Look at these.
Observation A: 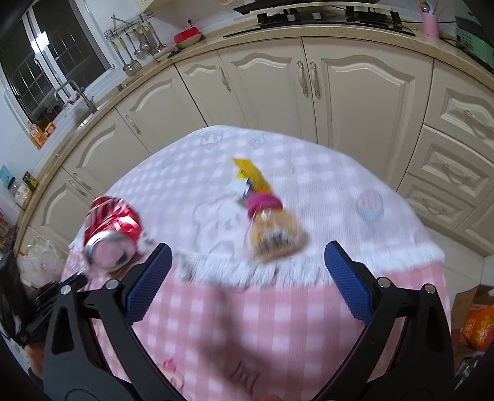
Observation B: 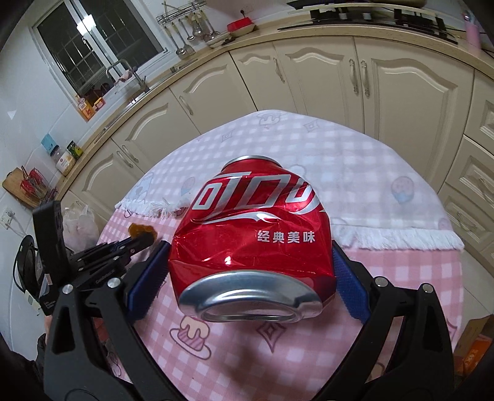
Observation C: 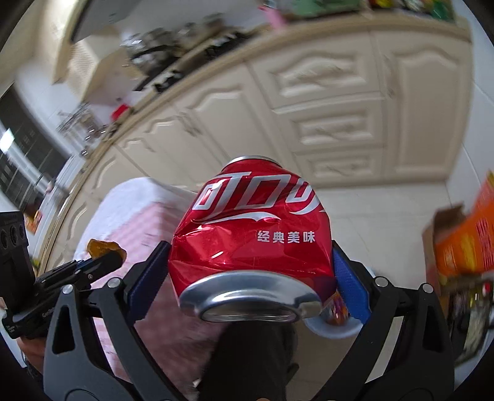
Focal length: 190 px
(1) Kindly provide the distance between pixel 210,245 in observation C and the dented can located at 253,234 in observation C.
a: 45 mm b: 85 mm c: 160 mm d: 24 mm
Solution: d
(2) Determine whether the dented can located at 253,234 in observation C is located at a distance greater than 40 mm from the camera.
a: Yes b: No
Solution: a
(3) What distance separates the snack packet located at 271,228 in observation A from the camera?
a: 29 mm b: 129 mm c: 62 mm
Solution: b
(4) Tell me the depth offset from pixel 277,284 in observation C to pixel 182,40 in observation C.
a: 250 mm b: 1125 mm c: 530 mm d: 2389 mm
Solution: c
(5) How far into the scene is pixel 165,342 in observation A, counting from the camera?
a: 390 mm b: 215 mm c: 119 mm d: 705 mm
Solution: c
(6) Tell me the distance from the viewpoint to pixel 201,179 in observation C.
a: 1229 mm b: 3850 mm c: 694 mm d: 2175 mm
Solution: a
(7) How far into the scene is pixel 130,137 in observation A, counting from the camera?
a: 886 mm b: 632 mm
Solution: a
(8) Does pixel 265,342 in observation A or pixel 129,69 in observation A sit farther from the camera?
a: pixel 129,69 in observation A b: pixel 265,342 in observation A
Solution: a
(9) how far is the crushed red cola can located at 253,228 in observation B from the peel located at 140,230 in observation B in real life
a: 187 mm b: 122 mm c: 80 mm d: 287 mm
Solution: a
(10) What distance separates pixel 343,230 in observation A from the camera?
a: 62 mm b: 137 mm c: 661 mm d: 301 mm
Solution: b
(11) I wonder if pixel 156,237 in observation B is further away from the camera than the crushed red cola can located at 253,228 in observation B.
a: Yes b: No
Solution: a
